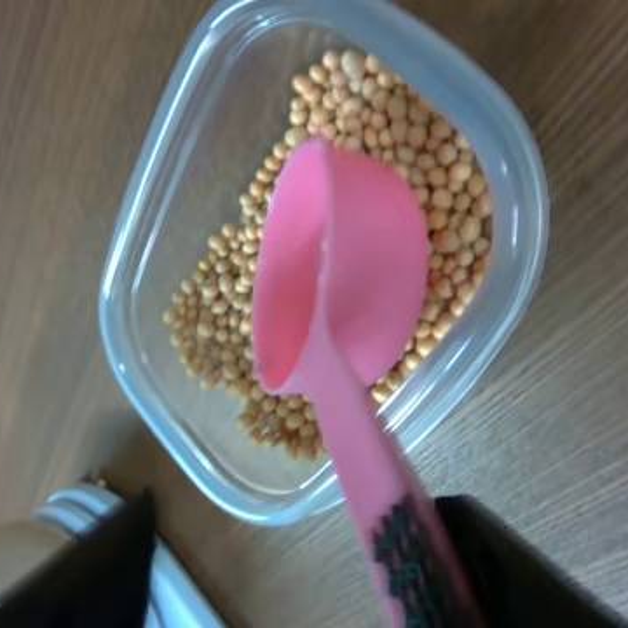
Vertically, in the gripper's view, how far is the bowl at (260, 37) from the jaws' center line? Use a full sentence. Measured in the wrist cam image, the bowl at (260, 37)'s vertical distance from the end effector's aim line is 7.6 centimetres up.
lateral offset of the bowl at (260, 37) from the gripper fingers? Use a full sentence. In the left-right direction, the bowl at (260, 37) is displaced from the claw by 1.2 centimetres left.
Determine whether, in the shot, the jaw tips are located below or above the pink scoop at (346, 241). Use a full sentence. In the shot, the jaw tips are below the pink scoop at (346, 241).
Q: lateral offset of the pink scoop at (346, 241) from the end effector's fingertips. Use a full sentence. Lining my fingers up with the pink scoop at (346, 241) takes a sideways move of 1.0 centimetres right.
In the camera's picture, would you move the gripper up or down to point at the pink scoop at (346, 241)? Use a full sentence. In image space, the end effector points at the pink scoop at (346, 241) after moving up.
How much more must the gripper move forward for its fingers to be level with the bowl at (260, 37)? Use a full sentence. The along-axis distance from the fingertips to the bowl at (260, 37) works out to 9.7 centimetres.
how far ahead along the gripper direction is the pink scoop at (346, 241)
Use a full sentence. The axial distance from the jaws to the pink scoop at (346, 241) is 5.6 centimetres.
